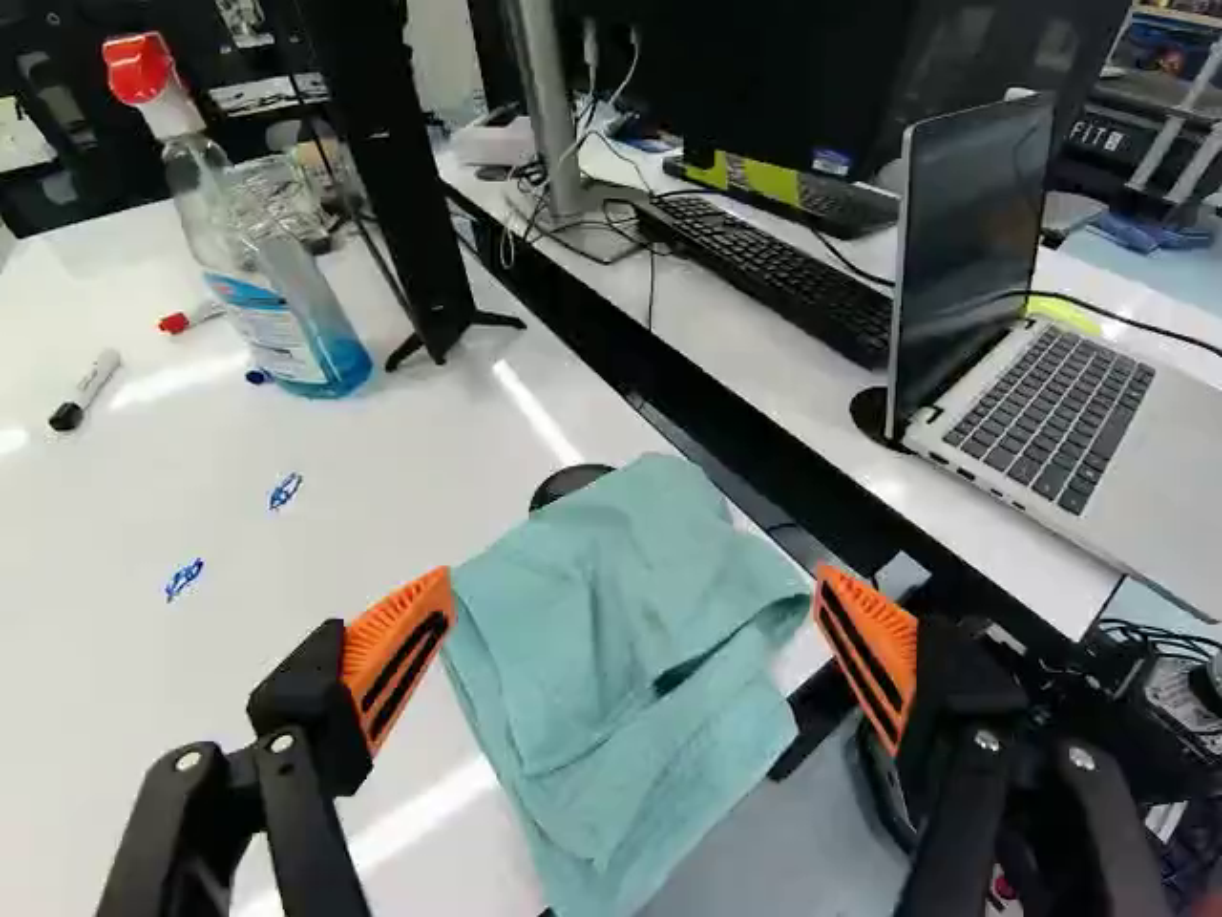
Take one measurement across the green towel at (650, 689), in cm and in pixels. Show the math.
Physical size ~ 19.9 cm
Edge pixels: (555, 504), (717, 818)
Size in pixels = sqrt((717 - 555)**2 + (818 - 504)**2) = 353 px
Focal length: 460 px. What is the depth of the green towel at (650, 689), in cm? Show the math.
Distance = focal length * physical size / size in pixels = 460 * 19.9 / 353 = 25.9 cm
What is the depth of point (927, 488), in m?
0.36
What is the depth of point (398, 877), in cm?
21.0
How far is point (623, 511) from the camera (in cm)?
30.3
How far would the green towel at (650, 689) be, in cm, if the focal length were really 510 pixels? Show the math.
Distance = focal length * physical size / size in pixels = 510 * 19.9 / 353 = 28.8 cm
